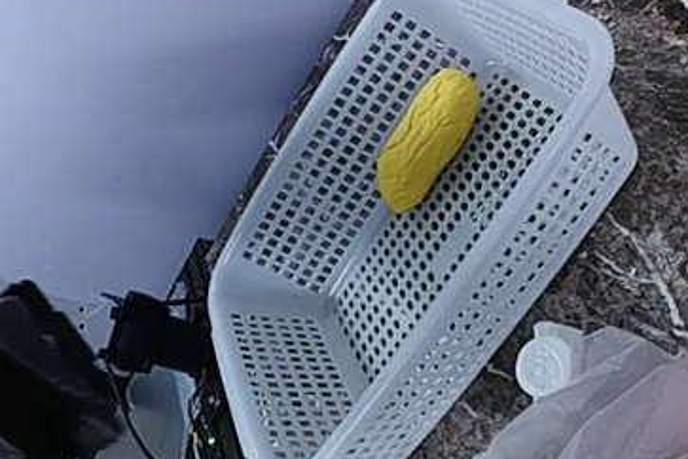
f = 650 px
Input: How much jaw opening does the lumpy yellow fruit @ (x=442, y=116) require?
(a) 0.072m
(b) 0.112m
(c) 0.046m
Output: (c) 0.046m
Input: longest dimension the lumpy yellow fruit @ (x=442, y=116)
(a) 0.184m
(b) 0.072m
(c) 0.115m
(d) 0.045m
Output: (c) 0.115m
